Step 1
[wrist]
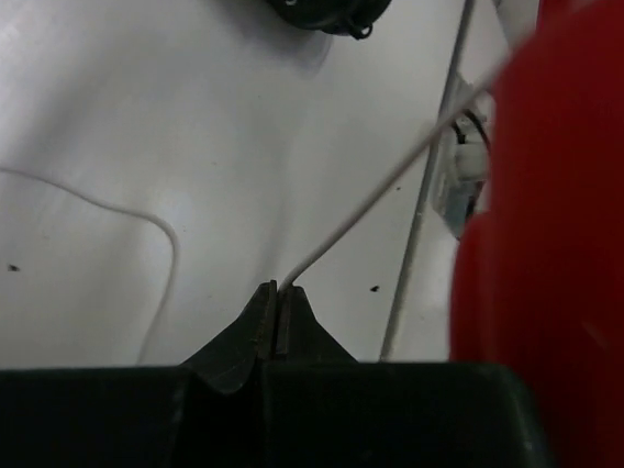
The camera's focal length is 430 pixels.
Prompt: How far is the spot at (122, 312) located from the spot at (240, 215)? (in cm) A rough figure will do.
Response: Looks like 10 cm.

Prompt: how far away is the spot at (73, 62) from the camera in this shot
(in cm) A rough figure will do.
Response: Looks like 20 cm.

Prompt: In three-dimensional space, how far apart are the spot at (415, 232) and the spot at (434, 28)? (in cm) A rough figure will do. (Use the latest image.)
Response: Around 26 cm.

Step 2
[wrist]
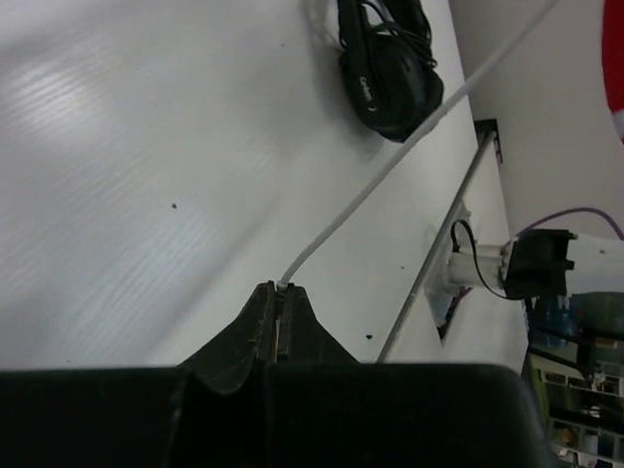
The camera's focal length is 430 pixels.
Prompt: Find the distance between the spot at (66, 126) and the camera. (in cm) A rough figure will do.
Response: Looks like 23 cm.

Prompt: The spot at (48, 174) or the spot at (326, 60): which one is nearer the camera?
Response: The nearer one is the spot at (48, 174).

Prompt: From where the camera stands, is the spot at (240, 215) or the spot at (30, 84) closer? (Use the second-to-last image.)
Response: That would be the spot at (30, 84).

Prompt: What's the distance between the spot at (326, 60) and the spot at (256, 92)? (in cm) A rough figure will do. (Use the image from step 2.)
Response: They're about 11 cm apart.

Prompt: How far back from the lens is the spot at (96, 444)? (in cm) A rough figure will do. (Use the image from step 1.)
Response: It's 3 cm away.

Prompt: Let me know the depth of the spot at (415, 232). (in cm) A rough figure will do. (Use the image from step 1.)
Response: I'd estimate 47 cm.

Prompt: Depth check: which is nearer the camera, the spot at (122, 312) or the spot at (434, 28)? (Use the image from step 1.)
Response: The nearer one is the spot at (122, 312).

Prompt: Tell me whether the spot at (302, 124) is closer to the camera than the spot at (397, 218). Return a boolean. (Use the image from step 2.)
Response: true

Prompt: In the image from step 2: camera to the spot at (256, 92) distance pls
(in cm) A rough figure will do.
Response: 34 cm.

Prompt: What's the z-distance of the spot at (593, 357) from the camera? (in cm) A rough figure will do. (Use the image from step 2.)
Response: Its depth is about 359 cm.

